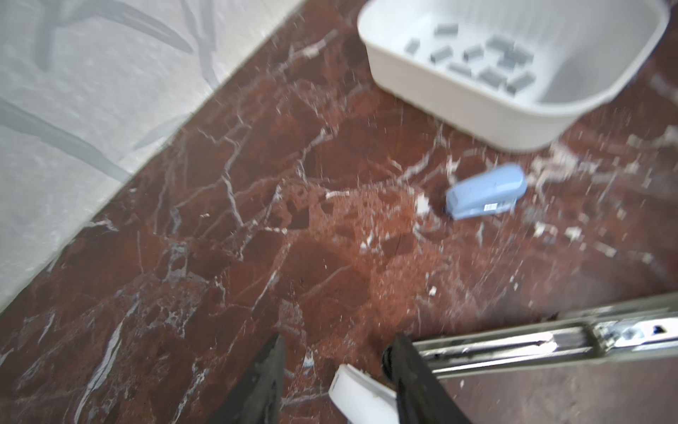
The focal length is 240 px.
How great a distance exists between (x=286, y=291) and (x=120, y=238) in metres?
0.252

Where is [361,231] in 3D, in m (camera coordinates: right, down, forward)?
(0.024, 0.020, 0.245)

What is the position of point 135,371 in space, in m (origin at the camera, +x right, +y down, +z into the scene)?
(-0.205, 0.153, 0.241)

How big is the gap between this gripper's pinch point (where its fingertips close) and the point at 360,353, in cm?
13.0

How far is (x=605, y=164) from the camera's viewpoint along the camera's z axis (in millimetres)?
219

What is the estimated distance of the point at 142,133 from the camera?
0.374 meters

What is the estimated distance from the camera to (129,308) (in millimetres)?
271

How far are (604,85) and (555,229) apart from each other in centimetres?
13.3

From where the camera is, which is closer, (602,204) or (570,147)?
(602,204)

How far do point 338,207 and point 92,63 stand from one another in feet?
1.178

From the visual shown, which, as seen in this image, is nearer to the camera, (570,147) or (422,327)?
(422,327)

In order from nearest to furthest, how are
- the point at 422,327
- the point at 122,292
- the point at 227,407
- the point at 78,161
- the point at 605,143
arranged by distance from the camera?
the point at 227,407 → the point at 422,327 → the point at 605,143 → the point at 122,292 → the point at 78,161

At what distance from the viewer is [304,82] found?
1.153ft

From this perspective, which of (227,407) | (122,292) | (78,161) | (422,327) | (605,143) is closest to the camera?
(227,407)

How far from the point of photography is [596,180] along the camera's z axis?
0.707 ft

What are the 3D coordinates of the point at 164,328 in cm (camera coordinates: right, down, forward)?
(-18.4, 11.7, 25.2)

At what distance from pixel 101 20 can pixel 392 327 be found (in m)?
0.468

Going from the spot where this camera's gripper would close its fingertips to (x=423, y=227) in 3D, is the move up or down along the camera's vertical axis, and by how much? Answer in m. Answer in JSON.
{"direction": "up", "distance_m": 0.035}

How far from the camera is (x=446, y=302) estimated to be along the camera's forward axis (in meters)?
0.205

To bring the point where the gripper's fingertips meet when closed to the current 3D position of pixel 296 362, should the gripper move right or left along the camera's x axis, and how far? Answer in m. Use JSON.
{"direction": "left", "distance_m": 0.036}

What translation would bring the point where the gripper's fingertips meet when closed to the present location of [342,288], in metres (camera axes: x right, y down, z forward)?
(0.005, 0.019, 0.134)

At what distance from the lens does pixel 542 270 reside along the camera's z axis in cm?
19.7

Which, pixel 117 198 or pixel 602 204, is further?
pixel 117 198

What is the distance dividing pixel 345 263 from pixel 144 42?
39.5 cm

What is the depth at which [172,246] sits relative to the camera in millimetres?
291

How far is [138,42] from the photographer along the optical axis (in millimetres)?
325

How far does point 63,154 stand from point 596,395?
599 millimetres
